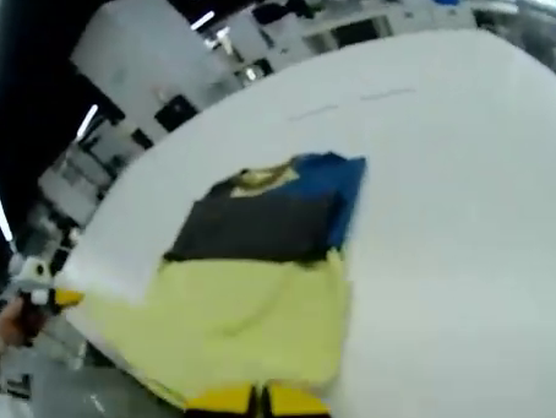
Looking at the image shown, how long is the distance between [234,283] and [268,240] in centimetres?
6.5

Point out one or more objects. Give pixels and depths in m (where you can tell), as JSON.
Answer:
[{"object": "white cabinet", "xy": [157, 34]}, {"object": "blue sleeve", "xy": [334, 180], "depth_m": 0.330}]

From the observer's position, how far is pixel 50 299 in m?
0.282

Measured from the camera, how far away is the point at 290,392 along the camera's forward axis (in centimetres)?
8.9

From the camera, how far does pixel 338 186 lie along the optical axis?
0.317 meters

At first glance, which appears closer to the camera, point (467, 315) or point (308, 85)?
point (467, 315)

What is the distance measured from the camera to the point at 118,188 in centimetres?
139.2

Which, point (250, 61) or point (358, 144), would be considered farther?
point (250, 61)

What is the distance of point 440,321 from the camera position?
16.0 cm

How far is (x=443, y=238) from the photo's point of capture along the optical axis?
207mm

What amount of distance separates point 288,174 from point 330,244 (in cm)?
17.1

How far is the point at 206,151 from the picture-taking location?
745 millimetres

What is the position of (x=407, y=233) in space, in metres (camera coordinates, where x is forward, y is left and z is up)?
(0.232, -0.128, -0.019)

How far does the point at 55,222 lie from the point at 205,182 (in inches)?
227.74

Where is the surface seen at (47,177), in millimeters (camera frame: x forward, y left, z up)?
(3968, 4969, 1052)

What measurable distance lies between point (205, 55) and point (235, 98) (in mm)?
2556

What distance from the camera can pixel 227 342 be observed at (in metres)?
0.229

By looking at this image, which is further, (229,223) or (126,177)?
(126,177)
